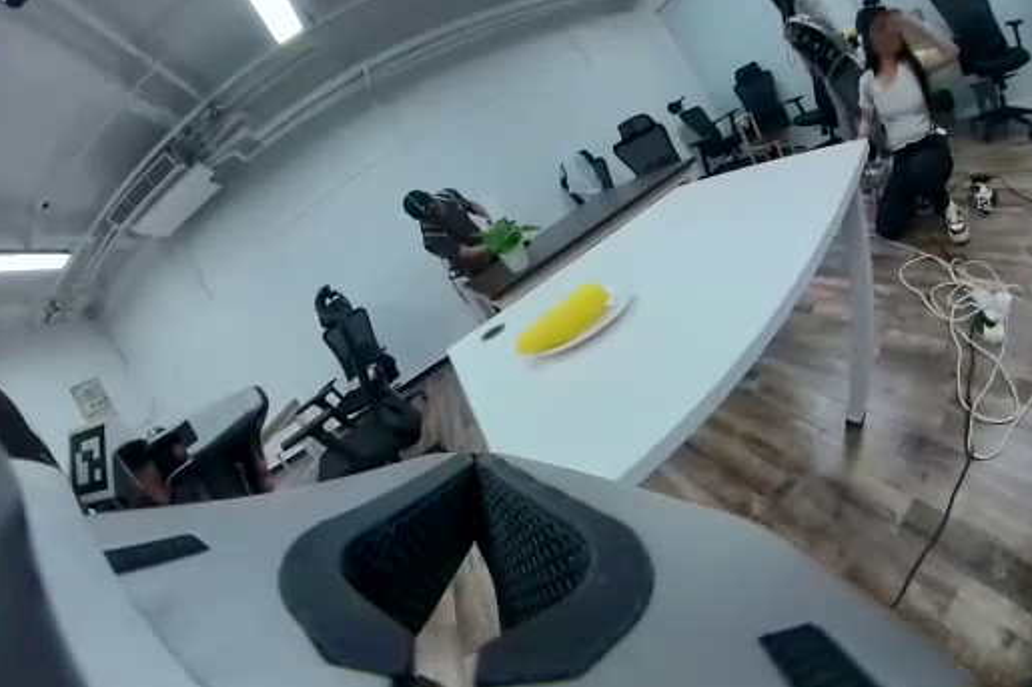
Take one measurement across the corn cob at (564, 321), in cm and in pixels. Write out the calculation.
Real size ≈ 15.8 cm
Opposite edges: (522, 354), (607, 290)
Size in pixels = sqrt((607 - 522)^2 + (354 - 290)^2) = 106 px
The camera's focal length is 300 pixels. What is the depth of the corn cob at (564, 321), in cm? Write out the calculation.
Distance from the camera = focal length * real size / size in pixels = 300 * 15.8 / 106 = 44.7 cm
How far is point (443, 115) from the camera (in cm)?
282.7
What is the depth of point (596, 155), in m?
3.05
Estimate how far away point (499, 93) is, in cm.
285.8
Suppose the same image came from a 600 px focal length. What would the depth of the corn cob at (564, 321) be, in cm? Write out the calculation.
Distance from the camera = focal length * real size / size in pixels = 600 * 15.8 / 106 = 89.4 cm
